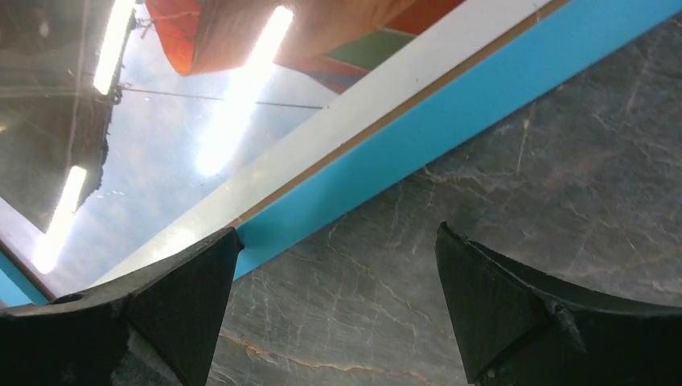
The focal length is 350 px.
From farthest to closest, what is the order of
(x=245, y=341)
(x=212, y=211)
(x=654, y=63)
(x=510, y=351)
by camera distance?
1. (x=245, y=341)
2. (x=212, y=211)
3. (x=654, y=63)
4. (x=510, y=351)

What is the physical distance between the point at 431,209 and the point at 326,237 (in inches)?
2.02

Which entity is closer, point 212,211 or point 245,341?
point 212,211

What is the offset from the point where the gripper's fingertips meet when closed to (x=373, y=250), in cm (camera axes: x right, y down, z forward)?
(1.8, 1.0, 1.7)

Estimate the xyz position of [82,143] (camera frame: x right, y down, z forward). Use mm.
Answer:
(-126, -25, 169)

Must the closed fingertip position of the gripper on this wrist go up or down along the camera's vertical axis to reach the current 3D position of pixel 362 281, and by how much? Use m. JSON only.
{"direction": "down", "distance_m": 0.027}

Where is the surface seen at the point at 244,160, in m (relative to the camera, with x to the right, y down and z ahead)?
(-0.042, -0.015, 0.153)

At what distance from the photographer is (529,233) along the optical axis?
14.9 cm

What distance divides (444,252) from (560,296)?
0.062 meters

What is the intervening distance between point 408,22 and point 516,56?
3.8 centimetres

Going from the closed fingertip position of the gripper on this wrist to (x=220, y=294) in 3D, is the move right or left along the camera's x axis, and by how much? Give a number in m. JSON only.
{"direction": "left", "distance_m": 0.042}

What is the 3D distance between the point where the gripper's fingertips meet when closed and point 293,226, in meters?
0.019

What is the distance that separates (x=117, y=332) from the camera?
0.069 m

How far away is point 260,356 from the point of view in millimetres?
205

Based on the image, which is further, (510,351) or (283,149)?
(283,149)

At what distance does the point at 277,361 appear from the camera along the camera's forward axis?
8.02 inches

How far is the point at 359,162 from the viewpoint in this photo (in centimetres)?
13.9

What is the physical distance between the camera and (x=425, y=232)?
0.159 metres

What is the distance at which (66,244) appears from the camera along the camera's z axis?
18.9cm

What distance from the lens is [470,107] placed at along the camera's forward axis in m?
0.125

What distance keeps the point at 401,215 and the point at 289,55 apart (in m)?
0.083

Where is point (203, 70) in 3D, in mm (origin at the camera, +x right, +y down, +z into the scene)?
(-56, -51, 142)

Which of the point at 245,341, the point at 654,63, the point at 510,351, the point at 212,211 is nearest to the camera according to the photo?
the point at 510,351

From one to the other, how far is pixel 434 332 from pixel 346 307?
46 millimetres

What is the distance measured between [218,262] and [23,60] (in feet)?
0.461

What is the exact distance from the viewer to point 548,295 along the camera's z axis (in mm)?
76
